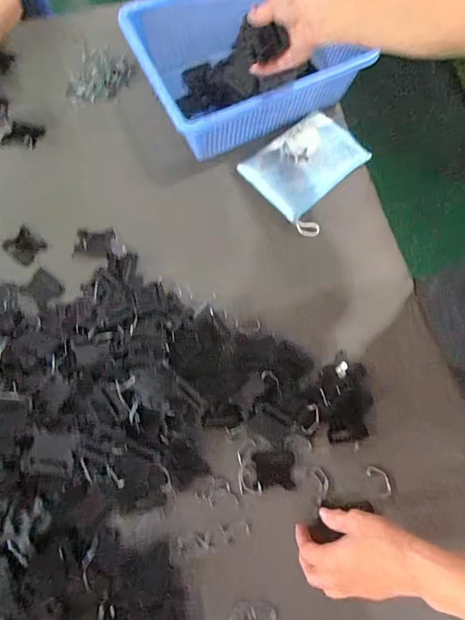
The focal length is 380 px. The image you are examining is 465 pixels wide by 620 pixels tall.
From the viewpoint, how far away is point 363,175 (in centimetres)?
59.7

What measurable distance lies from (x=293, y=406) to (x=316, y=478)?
0.285ft

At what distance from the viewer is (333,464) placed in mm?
463

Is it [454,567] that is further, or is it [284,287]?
[284,287]

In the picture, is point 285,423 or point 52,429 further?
point 285,423

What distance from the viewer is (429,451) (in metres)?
0.47

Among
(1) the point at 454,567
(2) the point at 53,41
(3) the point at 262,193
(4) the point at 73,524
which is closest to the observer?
(1) the point at 454,567

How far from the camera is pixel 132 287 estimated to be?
1.694 ft

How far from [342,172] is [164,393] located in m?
0.40

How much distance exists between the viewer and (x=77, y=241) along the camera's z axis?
553mm

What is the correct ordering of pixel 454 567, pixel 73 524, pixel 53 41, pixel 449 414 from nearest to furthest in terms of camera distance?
pixel 454 567, pixel 73 524, pixel 449 414, pixel 53 41

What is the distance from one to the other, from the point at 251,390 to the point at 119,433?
165 millimetres

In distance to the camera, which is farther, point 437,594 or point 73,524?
point 73,524

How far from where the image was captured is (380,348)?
1.685 ft

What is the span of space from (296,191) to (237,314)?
0.635 feet

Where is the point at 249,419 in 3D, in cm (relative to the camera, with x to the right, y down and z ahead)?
(2.1, 13.5, 47.2)

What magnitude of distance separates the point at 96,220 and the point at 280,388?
34.5 centimetres

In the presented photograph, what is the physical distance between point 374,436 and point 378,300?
17.8cm

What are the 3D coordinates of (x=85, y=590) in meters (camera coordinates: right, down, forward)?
(-0.157, 0.300, 0.410)

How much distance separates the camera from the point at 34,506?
0.41 meters

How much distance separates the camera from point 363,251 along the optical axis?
55.4cm

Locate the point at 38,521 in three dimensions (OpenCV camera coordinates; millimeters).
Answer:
(-205, 224, 405)

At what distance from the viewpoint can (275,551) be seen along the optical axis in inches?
16.98
